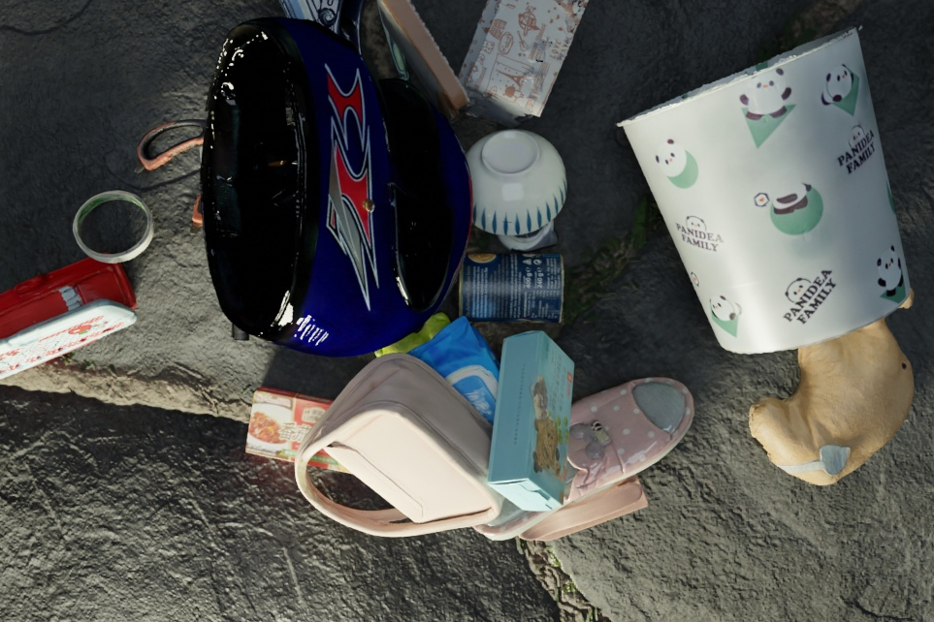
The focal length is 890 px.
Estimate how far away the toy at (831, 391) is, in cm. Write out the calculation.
Edges: (766, 453), (905, 355)
True size parallel to the image plane ≈ 18.1 cm
Size in pixels = sqrt((905 - 766)^2 + (453 - 355)^2) = 170 px
Distance = focal length * true size / size in pixels = 890 * 18.1 / 170 = 94.8 cm
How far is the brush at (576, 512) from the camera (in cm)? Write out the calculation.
Edges: (522, 538), (642, 487)
True size parallel to the image plane ≈ 14.4 cm
Size in pixels = sqrt((642 - 522)^2 + (538 - 487)^2) = 130 px
Distance = focal length * true size / size in pixels = 890 * 14.4 / 130 = 98.6 cm
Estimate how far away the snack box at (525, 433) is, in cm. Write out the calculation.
Edges: (544, 332), (525, 511)
True size parallel to the image plane ≈ 18.7 cm
Size in pixels = sqrt((544 - 525)^2 + (511 - 332)^2) = 180 px
Distance = focal length * true size / size in pixels = 890 * 18.7 / 180 = 92.5 cm
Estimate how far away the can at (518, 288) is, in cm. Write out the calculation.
Edges: (459, 286), (563, 288)
True size parallel to the image plane ≈ 11.2 cm
Size in pixels = sqrt((563 - 459)^2 + (288 - 286)^2) = 104 px
Distance = focal length * true size / size in pixels = 890 * 11.2 / 104 = 95.8 cm
